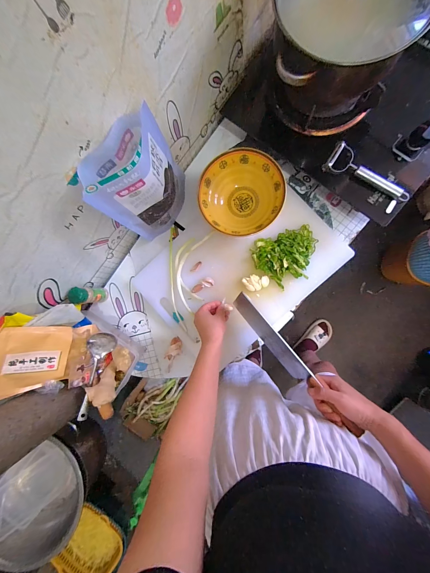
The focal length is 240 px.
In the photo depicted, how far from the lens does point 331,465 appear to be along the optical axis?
329mm

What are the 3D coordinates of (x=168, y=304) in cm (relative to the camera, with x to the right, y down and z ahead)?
(-12.0, 4.8, 61.0)

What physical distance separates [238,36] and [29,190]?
502 millimetres

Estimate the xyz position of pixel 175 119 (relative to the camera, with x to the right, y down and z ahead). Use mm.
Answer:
(-79, -334, 471)

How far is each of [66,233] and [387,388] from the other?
1513 mm

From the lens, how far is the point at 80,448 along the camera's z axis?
2.481ft

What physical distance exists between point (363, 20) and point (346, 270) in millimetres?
1017

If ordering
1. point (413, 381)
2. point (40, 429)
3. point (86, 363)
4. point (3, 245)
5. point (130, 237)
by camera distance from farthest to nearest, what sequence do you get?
point (413, 381) → point (130, 237) → point (86, 363) → point (40, 429) → point (3, 245)

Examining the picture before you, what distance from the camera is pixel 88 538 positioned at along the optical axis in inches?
34.01

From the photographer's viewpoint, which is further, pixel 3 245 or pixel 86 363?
pixel 86 363

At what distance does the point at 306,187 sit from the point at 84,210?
49.9cm

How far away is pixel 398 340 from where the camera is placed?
118.6 cm

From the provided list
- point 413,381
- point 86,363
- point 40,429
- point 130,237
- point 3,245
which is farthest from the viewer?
point 413,381

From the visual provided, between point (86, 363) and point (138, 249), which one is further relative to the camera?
point (138, 249)

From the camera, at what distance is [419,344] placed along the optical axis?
1.144 meters

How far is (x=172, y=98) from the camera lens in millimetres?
431

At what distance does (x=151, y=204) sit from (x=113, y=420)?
0.993 m

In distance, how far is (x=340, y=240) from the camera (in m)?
0.566

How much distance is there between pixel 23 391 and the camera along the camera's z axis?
47.5 centimetres

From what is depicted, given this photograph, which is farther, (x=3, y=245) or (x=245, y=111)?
(x=245, y=111)

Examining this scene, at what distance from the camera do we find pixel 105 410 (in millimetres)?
530

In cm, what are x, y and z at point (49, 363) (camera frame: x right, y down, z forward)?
(-34.4, 16.1, 48.8)

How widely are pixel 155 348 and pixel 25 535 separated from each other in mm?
672
